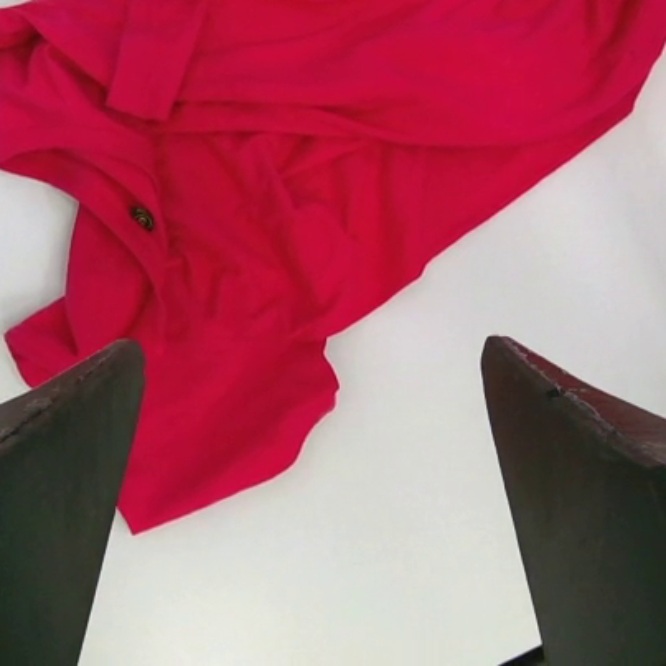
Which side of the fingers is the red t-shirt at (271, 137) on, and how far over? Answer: left 3.1 cm
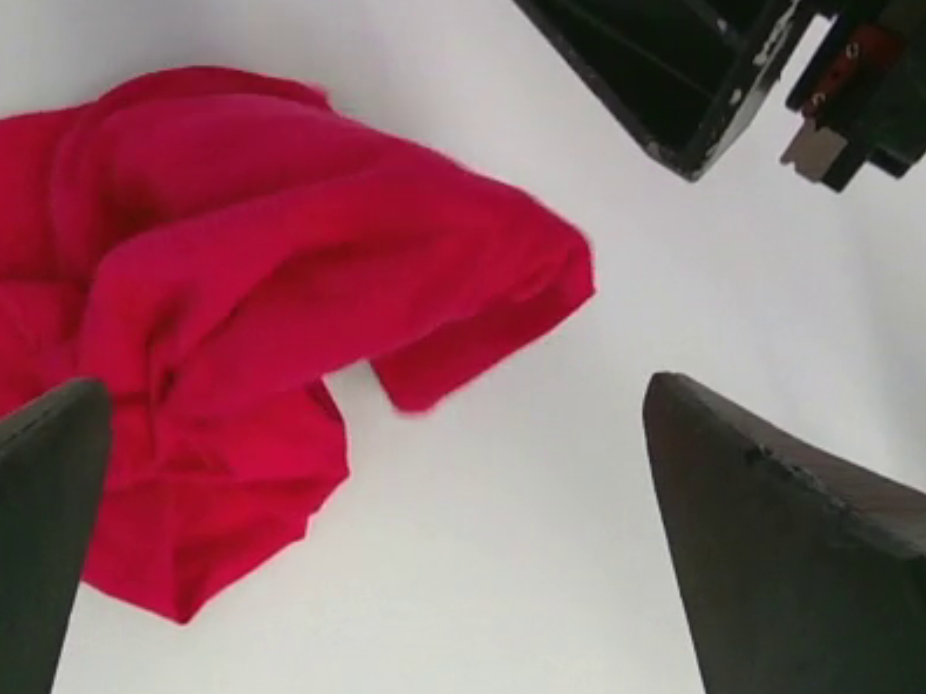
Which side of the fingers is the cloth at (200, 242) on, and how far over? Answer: left 7.2 cm
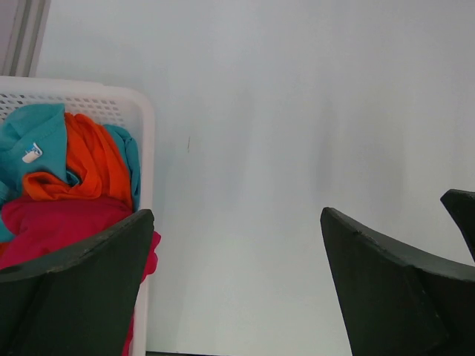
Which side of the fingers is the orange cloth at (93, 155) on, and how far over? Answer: left 18.1 cm
